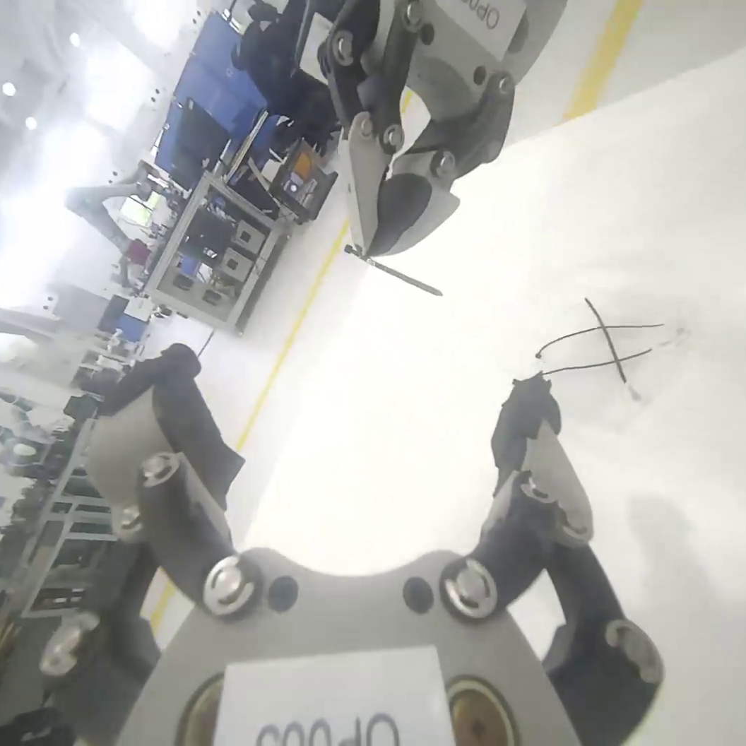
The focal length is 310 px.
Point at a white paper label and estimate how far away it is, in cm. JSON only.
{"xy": [381, 698], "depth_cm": 4.6}
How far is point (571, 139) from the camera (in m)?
0.376
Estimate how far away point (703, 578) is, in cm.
19.0
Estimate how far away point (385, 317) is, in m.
0.514
